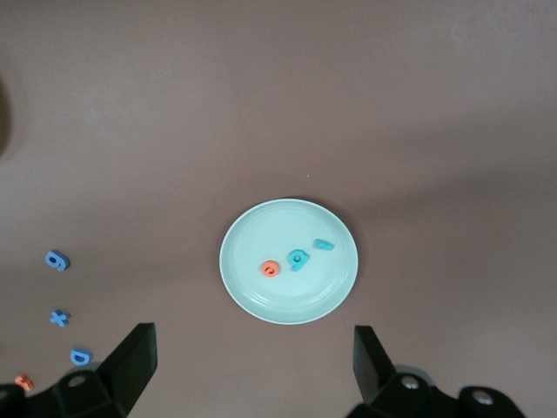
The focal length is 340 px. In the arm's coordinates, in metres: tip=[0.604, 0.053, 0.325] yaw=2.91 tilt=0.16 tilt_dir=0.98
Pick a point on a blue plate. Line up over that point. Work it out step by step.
Blue plate: at (279, 226)
Where the gripper would land: (283, 191)
Gap right in the image ≈ -0.005 m
Gap up in the image ≈ -0.052 m
Image right, in the arm's axes = (cos(yaw), sin(yaw)) = (cos(2.91), sin(2.91)) = (-0.973, 0.230)
Image up, in the arm's axes = (-sin(yaw), cos(yaw)) = (-0.230, -0.973)
Move = gap right * image right + gap up * image up = -0.005 * (-0.973, 0.230) + (-0.052) * (-0.230, -0.973) = (0.017, 0.049) m
New position = tip + move = (0.604, 0.053) + (0.017, 0.049) = (0.621, 0.102) m
Distance to move = sqrt(0.017^2 + 0.049^2) = 0.052 m
Already lined up (within 0.02 m)? 0.052 >= 0.02, so no
